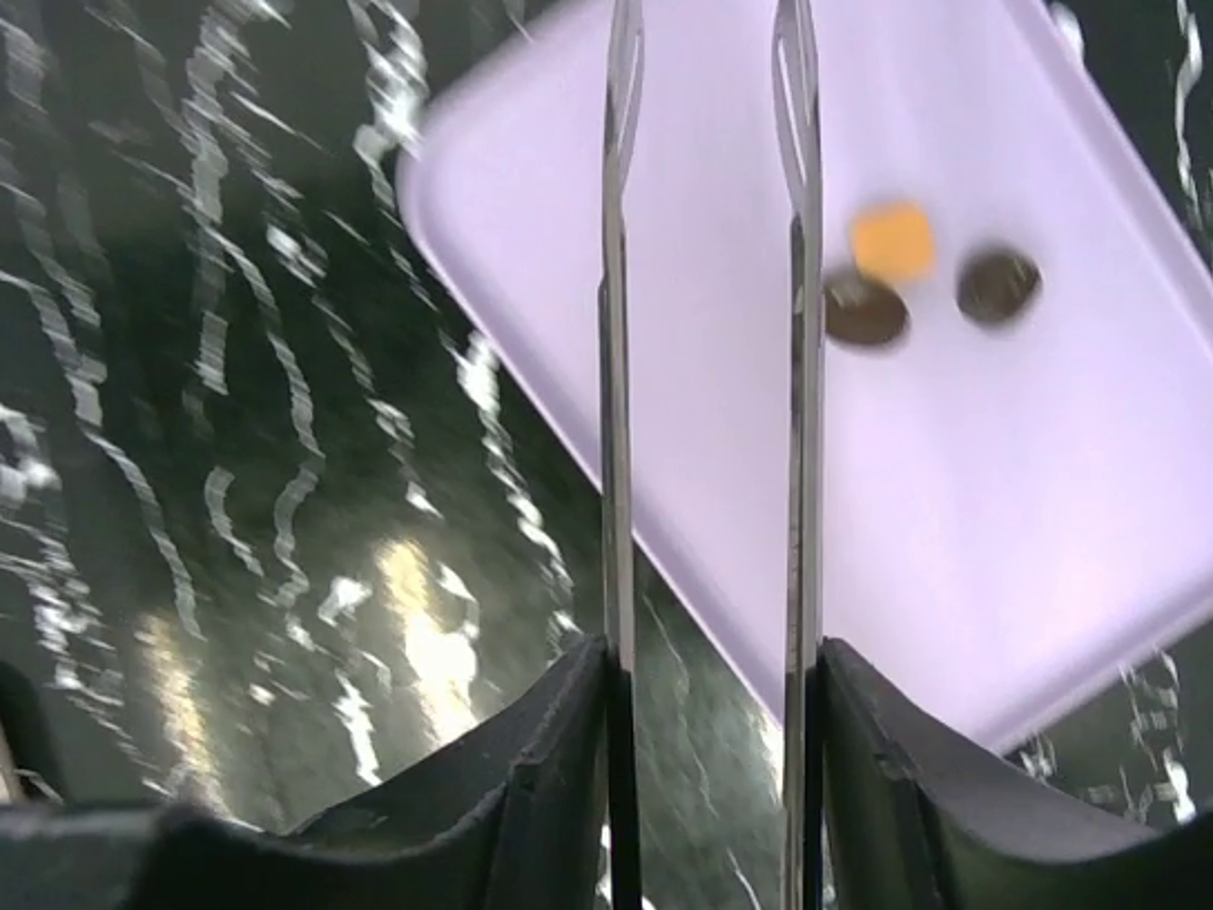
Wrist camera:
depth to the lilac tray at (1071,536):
33.2 centimetres
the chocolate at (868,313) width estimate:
2.8 centimetres
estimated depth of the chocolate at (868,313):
30.5 centimetres
